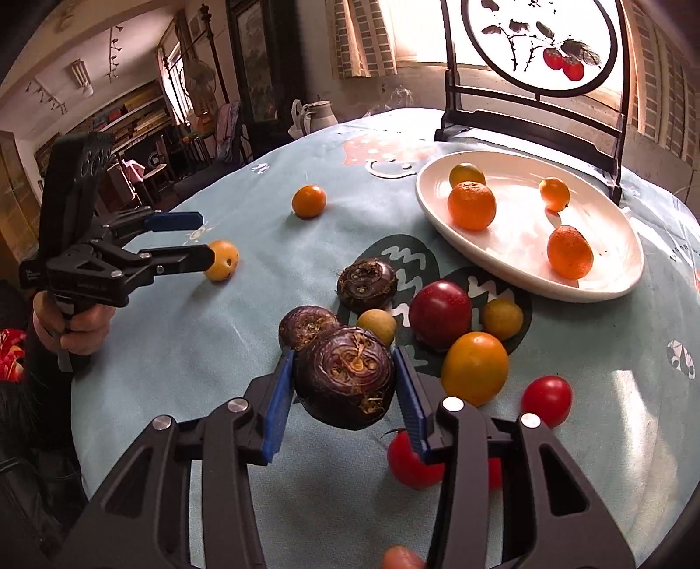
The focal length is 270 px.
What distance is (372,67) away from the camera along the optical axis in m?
0.90

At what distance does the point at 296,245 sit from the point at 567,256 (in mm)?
237

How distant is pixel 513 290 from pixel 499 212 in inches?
4.22

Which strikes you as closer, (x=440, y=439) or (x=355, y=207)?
(x=440, y=439)

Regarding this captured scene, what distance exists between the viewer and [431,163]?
0.886ft

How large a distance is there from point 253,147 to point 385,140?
1729 millimetres

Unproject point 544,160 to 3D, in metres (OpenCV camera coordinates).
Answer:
(0.337, -0.213, 0.331)

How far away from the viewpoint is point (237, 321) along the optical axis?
0.20 metres

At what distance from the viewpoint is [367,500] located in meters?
0.10

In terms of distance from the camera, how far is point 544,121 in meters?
0.67

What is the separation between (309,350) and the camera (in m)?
0.11

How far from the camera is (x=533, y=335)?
14.6cm

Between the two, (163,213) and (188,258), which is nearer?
(188,258)

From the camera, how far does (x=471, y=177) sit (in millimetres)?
236

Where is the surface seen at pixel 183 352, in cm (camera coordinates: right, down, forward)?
(-13.2, 5.4, 18.4)

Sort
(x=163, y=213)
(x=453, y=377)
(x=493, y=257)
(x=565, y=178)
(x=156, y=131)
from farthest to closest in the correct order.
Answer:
(x=156, y=131) → (x=565, y=178) → (x=163, y=213) → (x=493, y=257) → (x=453, y=377)

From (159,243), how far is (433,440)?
0.40 metres

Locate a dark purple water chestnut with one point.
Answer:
(346,377)
